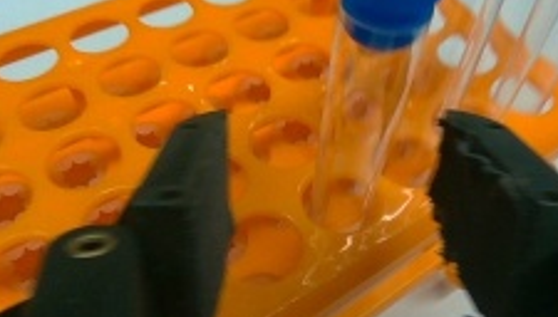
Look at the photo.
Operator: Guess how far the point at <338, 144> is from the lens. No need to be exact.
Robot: About 10 centimetres.
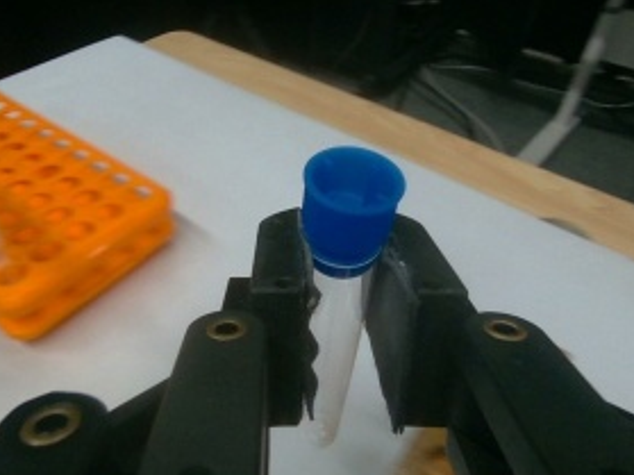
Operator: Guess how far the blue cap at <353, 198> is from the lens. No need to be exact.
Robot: About 8 centimetres.
